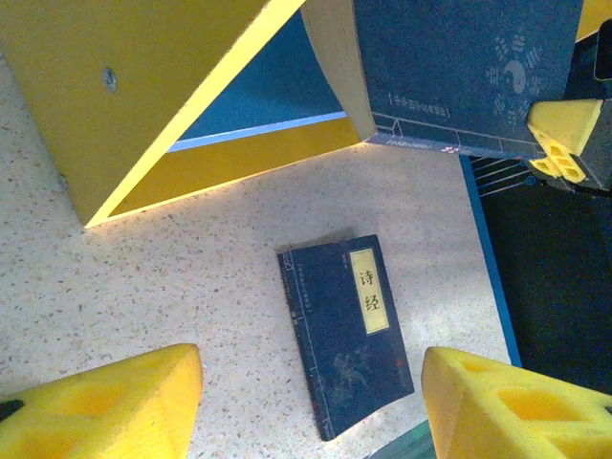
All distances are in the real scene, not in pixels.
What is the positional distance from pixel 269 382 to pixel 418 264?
29.3 cm

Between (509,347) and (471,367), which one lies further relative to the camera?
(509,347)

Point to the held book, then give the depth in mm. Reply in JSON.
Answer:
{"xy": [459, 67], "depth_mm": 189}

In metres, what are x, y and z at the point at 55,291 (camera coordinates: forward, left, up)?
(0.248, 0.169, -0.042)

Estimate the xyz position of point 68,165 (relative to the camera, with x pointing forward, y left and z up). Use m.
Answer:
(0.246, 0.159, 0.042)

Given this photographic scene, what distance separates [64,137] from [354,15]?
0.20 meters

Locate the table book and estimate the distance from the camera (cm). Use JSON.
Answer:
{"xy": [346, 345], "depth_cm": 38.7}

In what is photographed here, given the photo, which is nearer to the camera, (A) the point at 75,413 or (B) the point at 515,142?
(A) the point at 75,413

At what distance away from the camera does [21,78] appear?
252mm

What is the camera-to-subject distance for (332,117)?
26.7cm

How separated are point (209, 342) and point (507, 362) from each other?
0.56 meters

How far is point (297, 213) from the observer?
40.9 centimetres

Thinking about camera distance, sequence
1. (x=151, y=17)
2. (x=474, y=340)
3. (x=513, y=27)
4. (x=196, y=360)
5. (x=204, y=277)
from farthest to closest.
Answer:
(x=474, y=340) → (x=204, y=277) → (x=513, y=27) → (x=151, y=17) → (x=196, y=360)

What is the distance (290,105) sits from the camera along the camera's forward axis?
0.23 meters

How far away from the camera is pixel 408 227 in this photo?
1.787ft

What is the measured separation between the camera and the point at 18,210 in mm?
246

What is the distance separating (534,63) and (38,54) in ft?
0.98

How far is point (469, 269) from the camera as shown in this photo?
63.3cm

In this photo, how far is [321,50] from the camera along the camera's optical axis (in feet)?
0.54
